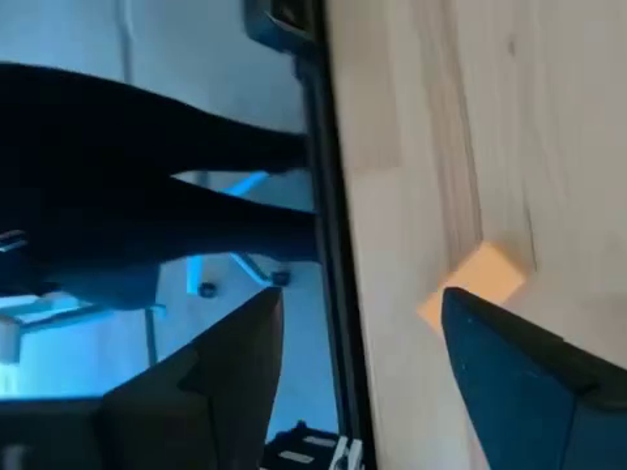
What's the difference between how far the spot at pixel <230, 42> is and how far the spot at pixel <365, 372> is from the camera? Tell me briefly. 1108mm more distance.
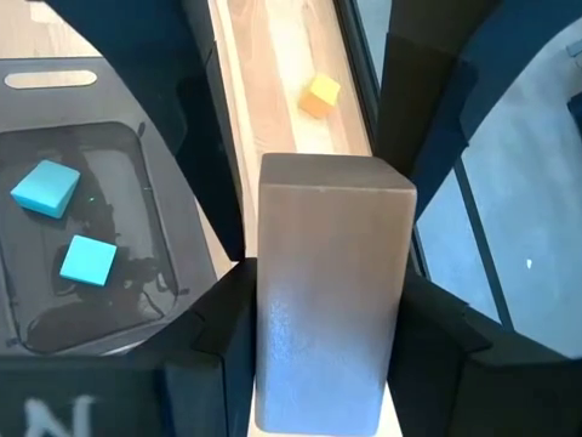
What's the difference between how far the spot at pixel <576, 187> is and how far the spot at pixel <135, 196> is from the camera? Tell me briefly. 1965mm more distance.
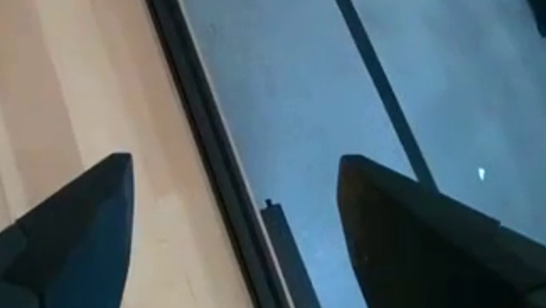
What's the difference between how far the spot at pixel <472, 98> is and how far the spot at pixel <290, 219> is from the camera? Tell me briefly. 645mm more distance.
